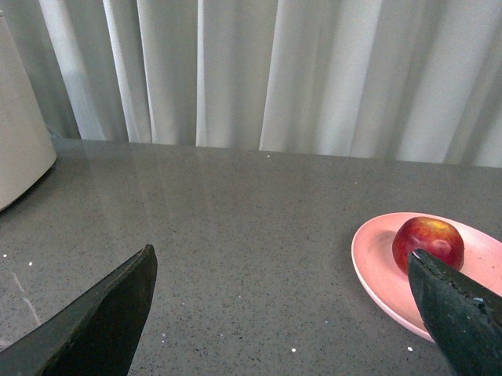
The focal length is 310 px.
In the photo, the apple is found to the right of the gripper.
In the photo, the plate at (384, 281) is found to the right of the gripper.
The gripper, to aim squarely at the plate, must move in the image down.
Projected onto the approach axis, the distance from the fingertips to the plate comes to 8.3 inches.
